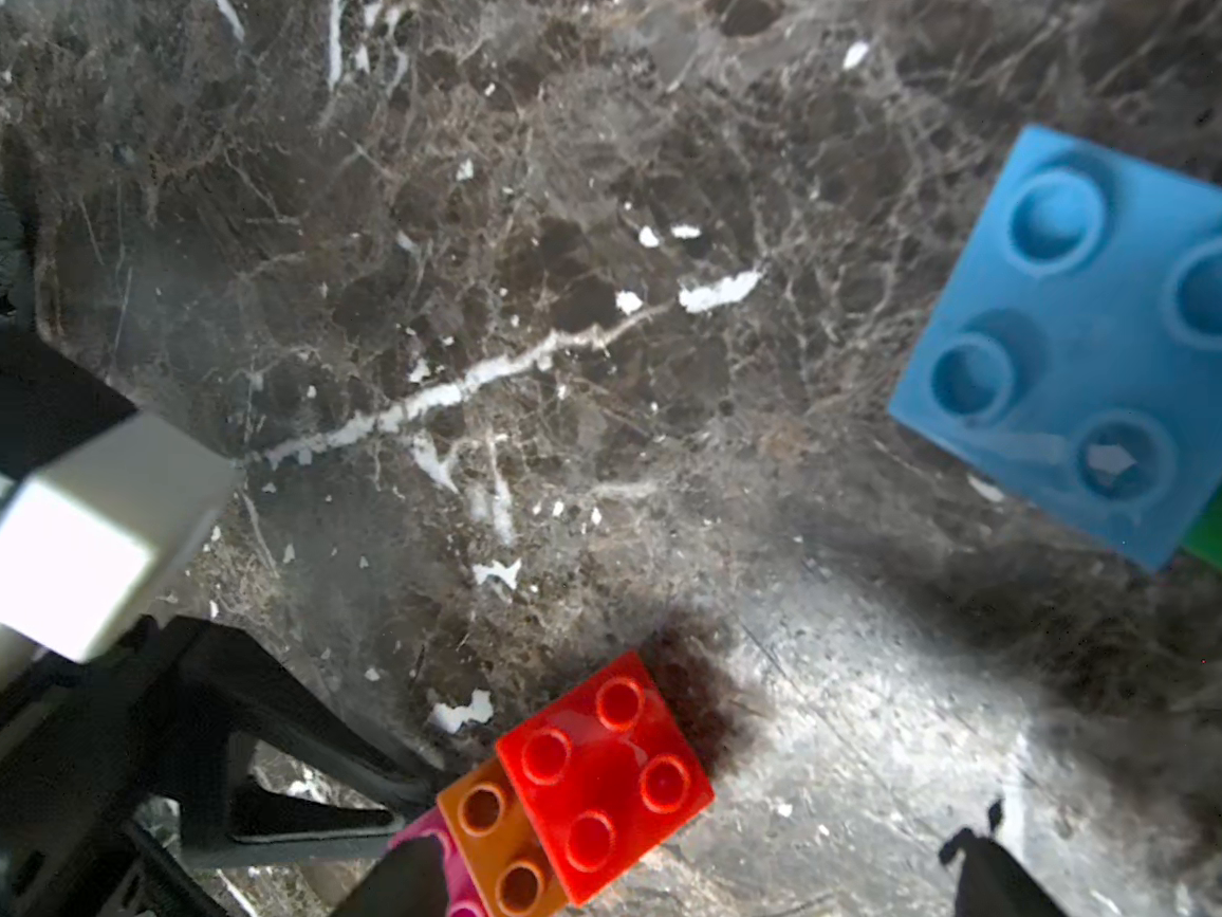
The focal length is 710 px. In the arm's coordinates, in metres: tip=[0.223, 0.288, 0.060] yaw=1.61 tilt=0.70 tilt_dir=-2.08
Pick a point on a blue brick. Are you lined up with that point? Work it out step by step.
Blue brick: pixel (1141, 304)
Spot straight below the gripper: (845, 723)
Offset right in the image ~ 0.046 m
Offset up in the image ~ 0.068 m
Image right, in the arm's axes = (cos(yaw), sin(yaw)) = (cos(1.61), sin(1.61)) = (-0.039, 0.999)
Image up, in the arm's axes = (-sin(yaw), cos(yaw)) = (-0.999, -0.039)
Move = offset right * image right + offset up * image up = 0.046 * (-0.039, 0.999) + 0.068 * (-0.999, -0.039) = (-0.070, 0.043) m
Goal = tip + move = (0.223, 0.288) + (-0.070, 0.043) = (0.153, 0.331) m
Length of the move = sqrt((-0.070)**2 + 0.043**2) = 0.082 m
Lined up (within 0.02 m)? 0.082 >= 0.02, so no
